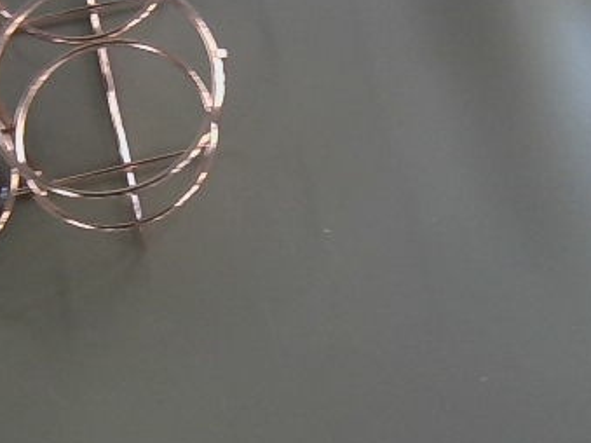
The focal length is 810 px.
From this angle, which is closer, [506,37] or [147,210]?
[147,210]

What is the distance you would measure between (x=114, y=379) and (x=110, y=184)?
9.6cm

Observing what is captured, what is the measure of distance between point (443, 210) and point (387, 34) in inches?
3.89

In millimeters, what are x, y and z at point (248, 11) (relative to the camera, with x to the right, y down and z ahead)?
(-25, -111, 427)

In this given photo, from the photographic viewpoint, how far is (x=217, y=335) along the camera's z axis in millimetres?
392

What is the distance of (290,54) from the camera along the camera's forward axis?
0.425m

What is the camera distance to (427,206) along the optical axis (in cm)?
41.8

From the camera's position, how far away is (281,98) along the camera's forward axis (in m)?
0.420

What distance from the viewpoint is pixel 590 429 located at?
405 millimetres

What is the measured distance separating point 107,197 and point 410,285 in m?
0.157

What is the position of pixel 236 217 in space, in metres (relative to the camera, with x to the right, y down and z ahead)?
(-0.030, -0.002, 0.405)

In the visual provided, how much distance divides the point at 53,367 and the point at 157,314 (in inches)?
2.15

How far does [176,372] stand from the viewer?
38.7 centimetres

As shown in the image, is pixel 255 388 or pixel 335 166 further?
pixel 335 166

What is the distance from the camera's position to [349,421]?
0.392 meters

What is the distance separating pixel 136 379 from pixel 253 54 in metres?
0.175

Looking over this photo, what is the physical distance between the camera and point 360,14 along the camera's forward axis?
0.434m

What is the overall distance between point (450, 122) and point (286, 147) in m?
0.087

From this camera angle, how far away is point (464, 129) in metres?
0.428

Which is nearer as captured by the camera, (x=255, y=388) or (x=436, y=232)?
(x=255, y=388)

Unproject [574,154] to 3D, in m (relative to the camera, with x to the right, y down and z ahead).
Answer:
(0.146, -0.035, 0.433)
